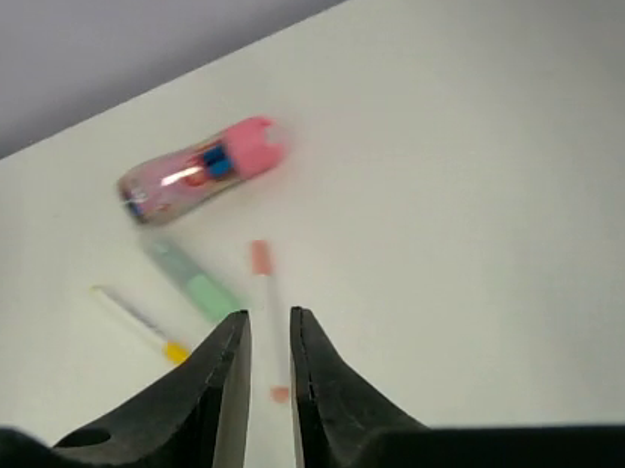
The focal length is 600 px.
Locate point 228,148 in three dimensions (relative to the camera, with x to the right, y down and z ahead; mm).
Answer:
(-64, -65, 453)

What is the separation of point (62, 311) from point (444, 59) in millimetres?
368

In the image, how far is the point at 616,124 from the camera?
0.417m

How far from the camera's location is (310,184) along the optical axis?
46.1 cm

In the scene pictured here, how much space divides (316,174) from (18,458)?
1.429 ft

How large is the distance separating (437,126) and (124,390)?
0.300 m

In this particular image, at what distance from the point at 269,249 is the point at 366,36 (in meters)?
0.221

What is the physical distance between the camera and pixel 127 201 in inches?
17.77

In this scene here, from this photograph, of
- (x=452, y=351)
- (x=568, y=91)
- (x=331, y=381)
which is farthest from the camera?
(x=568, y=91)

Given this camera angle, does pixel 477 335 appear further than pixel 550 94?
No

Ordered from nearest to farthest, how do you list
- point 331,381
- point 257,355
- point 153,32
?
point 331,381 < point 257,355 < point 153,32

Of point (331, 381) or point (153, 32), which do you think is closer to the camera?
point (331, 381)

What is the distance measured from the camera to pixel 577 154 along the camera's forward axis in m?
0.413

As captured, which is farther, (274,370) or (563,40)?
(563,40)

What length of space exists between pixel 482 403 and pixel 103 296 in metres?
0.287

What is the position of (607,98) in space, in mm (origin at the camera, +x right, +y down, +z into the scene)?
(209, -96, 430)

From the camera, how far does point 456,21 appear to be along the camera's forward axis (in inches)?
20.05

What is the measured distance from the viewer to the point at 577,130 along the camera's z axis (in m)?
0.423

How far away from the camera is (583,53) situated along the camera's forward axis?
456 mm

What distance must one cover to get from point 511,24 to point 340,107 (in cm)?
15.4

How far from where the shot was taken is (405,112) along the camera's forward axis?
473 millimetres

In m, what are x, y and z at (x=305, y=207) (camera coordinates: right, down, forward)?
(-0.006, -0.020, 0.451)

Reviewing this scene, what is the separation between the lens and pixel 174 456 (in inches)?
2.46
